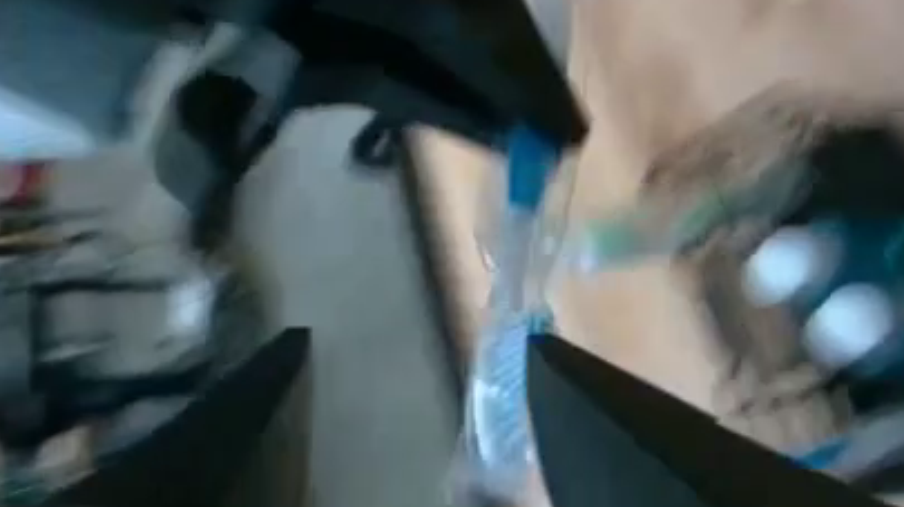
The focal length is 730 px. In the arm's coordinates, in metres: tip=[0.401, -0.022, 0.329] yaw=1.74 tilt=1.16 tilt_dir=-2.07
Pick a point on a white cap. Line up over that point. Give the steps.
White cap: at (851, 324)
Going straight down, the gripper lands: right of the image
Error right in the image ≈ -0.050 m
Error up in the image ≈ 0.025 m
Image right, in the arm's axes = (cos(yaw), sin(yaw)) = (cos(1.74), sin(1.74)) = (-0.168, 0.986)
Image up, in the arm's axes = (-sin(yaw), cos(yaw)) = (-0.986, -0.168)
Move = error right * image right + error up * image up = -0.050 * (-0.168, 0.986) + 0.025 * (-0.986, -0.168) = (-0.016, -0.054) m
Target = tip + move = (0.401, -0.022) + (-0.016, -0.054) = (0.385, -0.076) m
Distance to move = sqrt((-0.016)^2 + (-0.054)^2) = 0.056 m
Lined up to begin with (within 0.02 m)? 0.056 >= 0.02, so no
